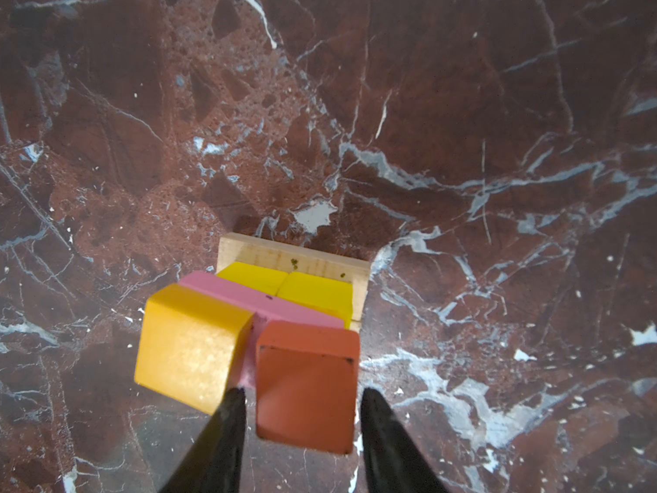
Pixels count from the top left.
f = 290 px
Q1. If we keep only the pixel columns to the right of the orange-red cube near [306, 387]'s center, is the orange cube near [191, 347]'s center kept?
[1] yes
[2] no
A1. [2]

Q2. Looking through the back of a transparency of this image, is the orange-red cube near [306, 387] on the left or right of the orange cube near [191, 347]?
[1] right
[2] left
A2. [2]

